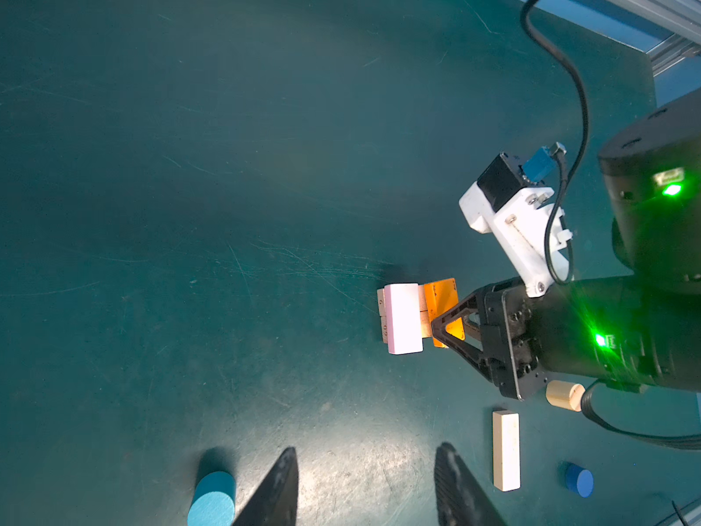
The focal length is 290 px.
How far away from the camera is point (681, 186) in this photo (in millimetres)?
92

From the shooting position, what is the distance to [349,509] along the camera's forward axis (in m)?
0.25

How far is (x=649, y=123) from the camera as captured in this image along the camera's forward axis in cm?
11.8

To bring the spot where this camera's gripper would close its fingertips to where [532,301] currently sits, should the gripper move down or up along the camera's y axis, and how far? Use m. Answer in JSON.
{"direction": "up", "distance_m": 0.034}

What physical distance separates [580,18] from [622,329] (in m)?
0.54

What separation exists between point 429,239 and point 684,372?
0.22 m

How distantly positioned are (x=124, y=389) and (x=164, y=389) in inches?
0.98

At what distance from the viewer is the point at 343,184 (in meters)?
0.30

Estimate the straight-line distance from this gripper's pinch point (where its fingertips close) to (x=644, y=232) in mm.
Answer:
125

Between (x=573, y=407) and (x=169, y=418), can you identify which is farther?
(x=573, y=407)

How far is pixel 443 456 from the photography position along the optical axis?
8.2 centimetres

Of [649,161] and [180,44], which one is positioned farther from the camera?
[180,44]

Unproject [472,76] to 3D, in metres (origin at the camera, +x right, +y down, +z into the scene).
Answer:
(0.151, -0.214, 0.370)

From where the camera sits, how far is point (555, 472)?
0.33 metres

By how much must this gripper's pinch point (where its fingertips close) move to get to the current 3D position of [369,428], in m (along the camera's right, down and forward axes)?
(0.014, 0.089, 0.178)

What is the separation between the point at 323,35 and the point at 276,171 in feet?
0.48

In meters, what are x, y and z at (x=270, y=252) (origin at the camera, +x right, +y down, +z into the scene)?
(-0.070, -0.007, 0.264)

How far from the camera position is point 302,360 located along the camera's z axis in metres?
0.26

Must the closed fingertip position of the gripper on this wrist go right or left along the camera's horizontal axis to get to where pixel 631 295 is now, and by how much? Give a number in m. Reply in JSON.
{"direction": "right", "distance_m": 0.123}

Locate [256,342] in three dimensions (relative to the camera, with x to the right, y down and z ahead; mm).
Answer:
(-79, 64, 249)

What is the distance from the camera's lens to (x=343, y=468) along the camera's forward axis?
25.6cm

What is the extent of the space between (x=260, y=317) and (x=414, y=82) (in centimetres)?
29.0

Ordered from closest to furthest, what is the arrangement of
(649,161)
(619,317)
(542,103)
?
(649,161) < (619,317) < (542,103)

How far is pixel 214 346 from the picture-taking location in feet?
0.79

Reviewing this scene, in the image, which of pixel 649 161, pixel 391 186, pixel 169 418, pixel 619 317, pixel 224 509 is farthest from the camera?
pixel 391 186

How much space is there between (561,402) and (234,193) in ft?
1.35

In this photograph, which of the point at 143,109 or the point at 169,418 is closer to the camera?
the point at 169,418
